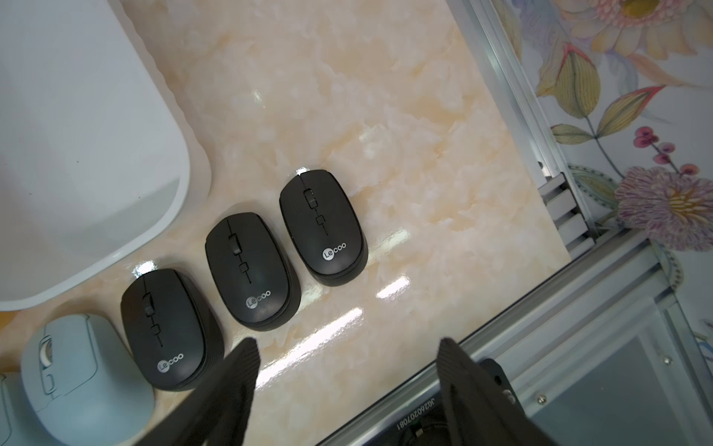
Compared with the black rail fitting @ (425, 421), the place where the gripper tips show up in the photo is higher.
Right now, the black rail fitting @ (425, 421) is 21.5 cm from the gripper tips.
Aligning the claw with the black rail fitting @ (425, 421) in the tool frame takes 7.3 cm right and 18.9 cm down.
